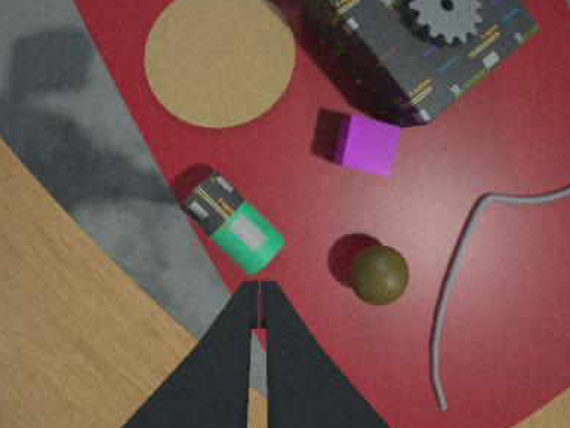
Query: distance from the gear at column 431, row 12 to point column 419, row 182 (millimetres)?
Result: 121 mm
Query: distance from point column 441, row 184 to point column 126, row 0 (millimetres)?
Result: 257 mm
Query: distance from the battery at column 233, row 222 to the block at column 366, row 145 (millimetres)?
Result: 90 mm
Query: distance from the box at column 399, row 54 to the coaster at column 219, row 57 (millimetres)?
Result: 114 mm
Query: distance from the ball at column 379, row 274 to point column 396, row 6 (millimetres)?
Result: 154 mm
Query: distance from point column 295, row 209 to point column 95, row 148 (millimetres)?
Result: 145 mm
